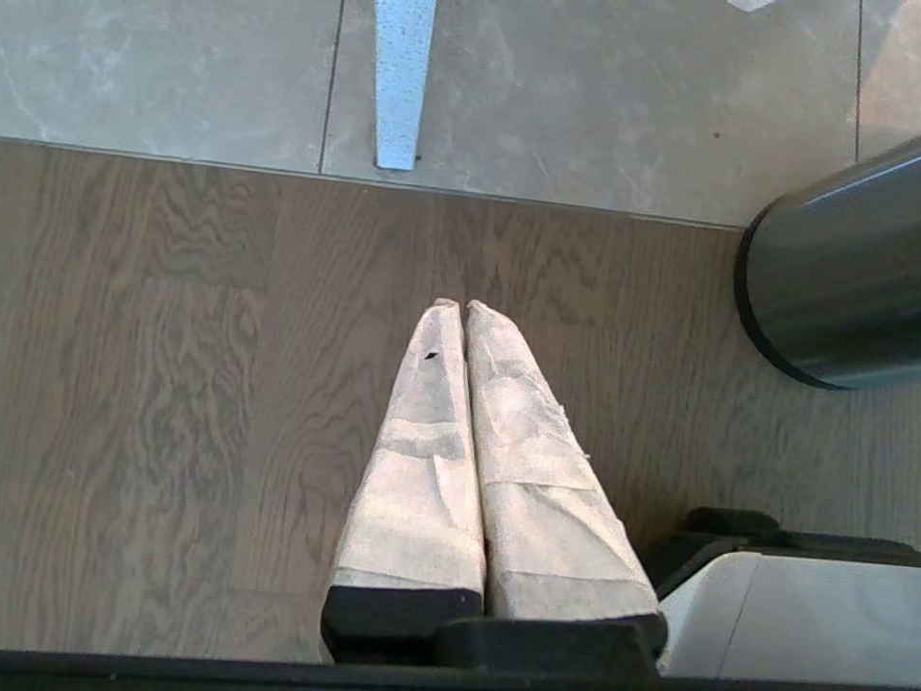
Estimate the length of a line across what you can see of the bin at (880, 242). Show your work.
Physical size ≈ 21.5 cm
Endpoints: (870, 159), (898, 380)
Size in pixels = √((898 − 870)² + (380 − 159)²) = 223 px
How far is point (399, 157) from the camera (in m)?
0.663
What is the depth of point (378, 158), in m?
0.669
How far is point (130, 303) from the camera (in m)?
0.665
